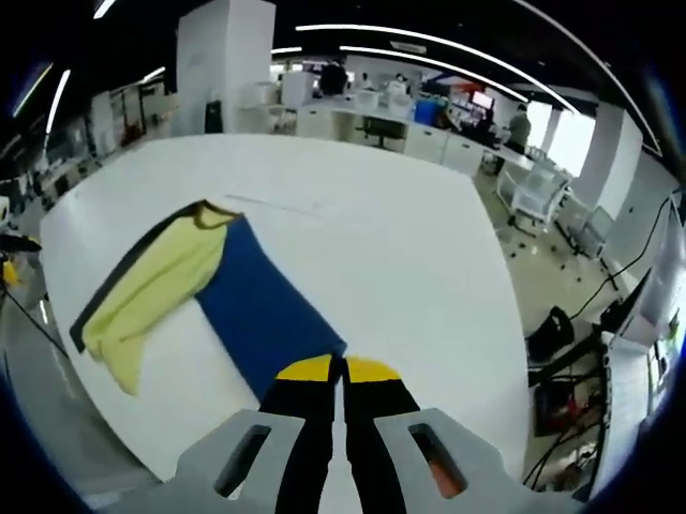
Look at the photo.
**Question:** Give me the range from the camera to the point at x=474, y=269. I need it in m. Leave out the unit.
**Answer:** 0.417

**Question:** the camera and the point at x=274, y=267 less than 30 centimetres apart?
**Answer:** no

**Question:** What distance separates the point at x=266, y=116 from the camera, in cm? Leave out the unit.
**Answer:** 277.5

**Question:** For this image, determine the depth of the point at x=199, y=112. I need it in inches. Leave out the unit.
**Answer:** 84.1

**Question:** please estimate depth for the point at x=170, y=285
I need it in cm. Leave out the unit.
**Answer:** 29.7

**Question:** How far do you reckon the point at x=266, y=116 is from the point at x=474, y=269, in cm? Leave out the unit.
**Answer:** 345.1

